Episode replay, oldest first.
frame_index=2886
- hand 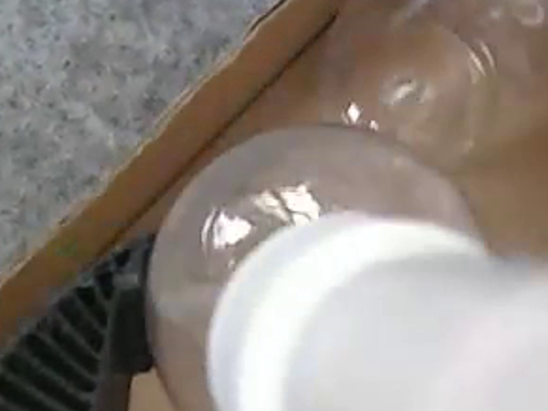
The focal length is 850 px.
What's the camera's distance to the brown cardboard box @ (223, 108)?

17.7cm.

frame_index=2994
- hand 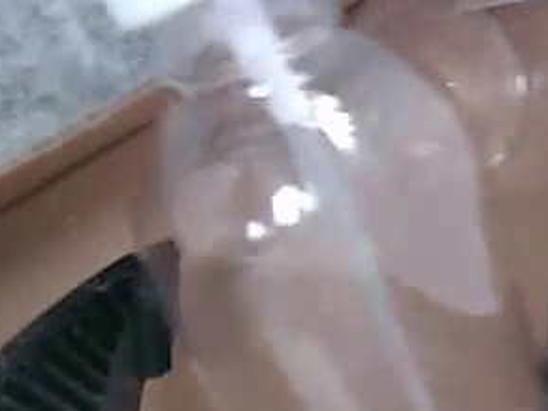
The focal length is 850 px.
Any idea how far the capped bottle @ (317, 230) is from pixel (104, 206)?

7.1cm.

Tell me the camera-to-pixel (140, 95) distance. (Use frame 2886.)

19.8cm.

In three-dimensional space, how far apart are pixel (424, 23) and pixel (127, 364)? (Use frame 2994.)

10.4cm.

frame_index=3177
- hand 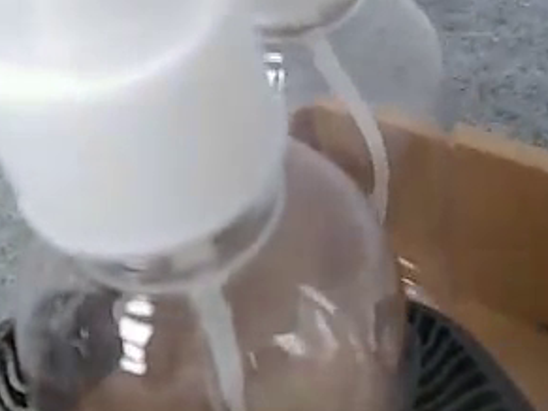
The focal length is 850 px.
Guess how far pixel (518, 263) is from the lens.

18.1cm.

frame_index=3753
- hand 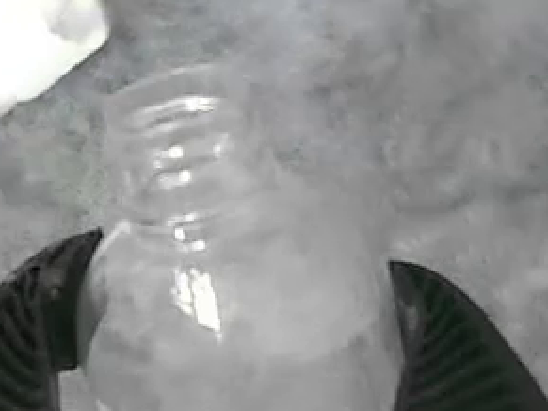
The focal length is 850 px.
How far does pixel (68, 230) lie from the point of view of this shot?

18.5cm.

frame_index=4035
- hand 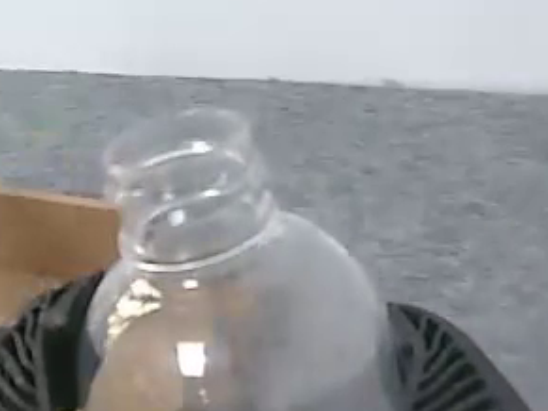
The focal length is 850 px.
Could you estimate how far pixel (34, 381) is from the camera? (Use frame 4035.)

10.6cm.

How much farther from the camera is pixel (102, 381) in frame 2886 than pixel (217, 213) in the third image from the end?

3.4cm.

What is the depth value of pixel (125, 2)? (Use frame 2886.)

20.0cm.

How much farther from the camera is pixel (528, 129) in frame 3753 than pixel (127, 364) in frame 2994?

5.3cm.

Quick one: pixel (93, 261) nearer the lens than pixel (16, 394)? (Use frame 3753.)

No.

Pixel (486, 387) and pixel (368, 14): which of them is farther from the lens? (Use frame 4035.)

Pixel (368, 14).

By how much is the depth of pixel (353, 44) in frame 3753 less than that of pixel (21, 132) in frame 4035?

33.7cm.

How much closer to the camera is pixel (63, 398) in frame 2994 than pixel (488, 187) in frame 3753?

7.0cm.

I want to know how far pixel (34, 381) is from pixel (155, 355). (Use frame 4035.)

1.5cm.

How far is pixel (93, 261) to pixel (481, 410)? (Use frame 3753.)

6.3cm.

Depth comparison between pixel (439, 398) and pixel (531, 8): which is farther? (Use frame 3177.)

Pixel (531, 8).

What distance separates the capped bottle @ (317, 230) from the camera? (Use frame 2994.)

10.1cm.

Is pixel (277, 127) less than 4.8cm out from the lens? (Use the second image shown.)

No.

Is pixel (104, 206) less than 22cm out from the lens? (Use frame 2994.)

Yes.

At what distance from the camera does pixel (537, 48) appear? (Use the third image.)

25.7cm.

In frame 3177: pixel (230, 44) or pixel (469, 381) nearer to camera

Pixel (230, 44).

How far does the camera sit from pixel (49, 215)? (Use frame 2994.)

15.8cm.

